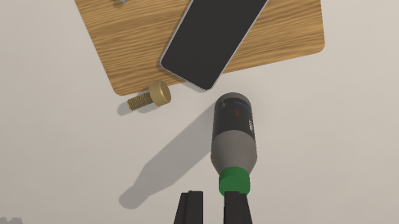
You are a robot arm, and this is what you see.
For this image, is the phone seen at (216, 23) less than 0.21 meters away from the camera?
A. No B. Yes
A. No
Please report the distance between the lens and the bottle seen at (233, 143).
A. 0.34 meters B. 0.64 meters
A. 0.34 meters
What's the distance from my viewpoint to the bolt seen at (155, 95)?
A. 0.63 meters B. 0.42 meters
B. 0.42 meters
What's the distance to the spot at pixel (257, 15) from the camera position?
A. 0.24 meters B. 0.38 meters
B. 0.38 meters
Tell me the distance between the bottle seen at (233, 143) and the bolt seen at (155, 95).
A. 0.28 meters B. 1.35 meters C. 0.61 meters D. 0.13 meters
D. 0.13 meters
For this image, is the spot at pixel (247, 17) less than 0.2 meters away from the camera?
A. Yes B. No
B. No
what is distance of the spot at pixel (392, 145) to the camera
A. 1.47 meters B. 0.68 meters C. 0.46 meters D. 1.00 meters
C. 0.46 meters
